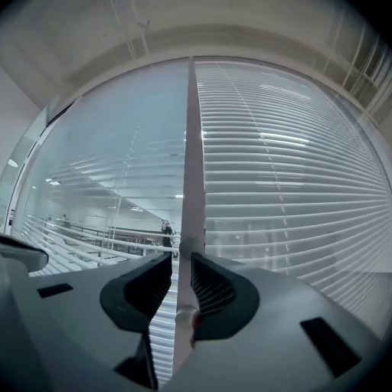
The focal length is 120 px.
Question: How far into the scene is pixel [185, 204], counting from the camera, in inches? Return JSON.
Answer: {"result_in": 6.4}

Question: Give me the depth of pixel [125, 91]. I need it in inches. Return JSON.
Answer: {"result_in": 14.4}

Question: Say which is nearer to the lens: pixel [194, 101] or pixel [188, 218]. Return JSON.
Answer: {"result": "pixel [188, 218]"}

